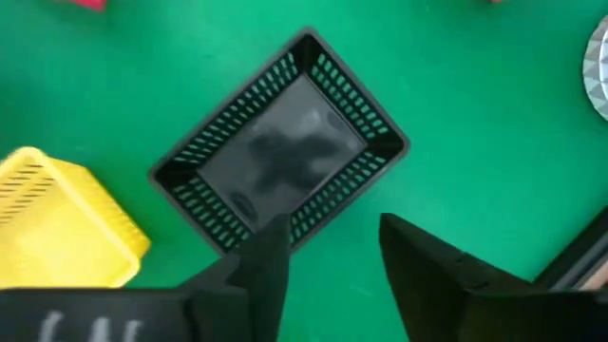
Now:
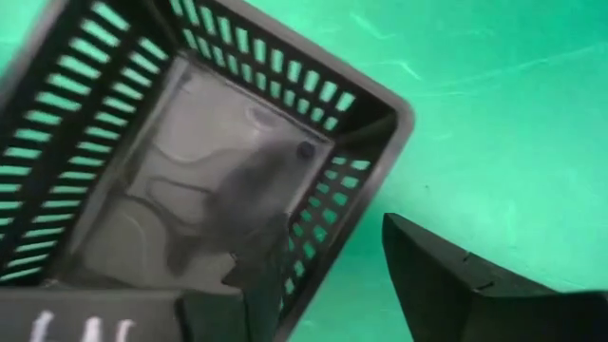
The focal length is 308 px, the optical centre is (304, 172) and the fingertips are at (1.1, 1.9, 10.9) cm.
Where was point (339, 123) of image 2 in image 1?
[375, 136]
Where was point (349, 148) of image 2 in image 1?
[375, 150]
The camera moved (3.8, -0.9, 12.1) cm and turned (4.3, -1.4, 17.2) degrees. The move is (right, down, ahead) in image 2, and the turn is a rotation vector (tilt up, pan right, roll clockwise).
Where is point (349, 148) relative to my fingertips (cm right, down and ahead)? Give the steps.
Match in image 1: (375, 150)
Lens distortion: small, but the parallax is too slight for a reliable depth
Estimated depth ~ 13.7 cm
Right of the camera = (x - centre x) * depth / focal length = (349 - 304) * 13.7 / 308 = 2.0 cm
Down from the camera = (y - centre y) * depth / focal length = (148 - 172) * 13.7 / 308 = -1.1 cm
From the fingertips = (right, down, depth) - fingertips = (2.0, -1.1, 13.7) - (1.1, 1.9, 10.9) = (0.9, -3.0, 2.8) cm
Between the fingers? no
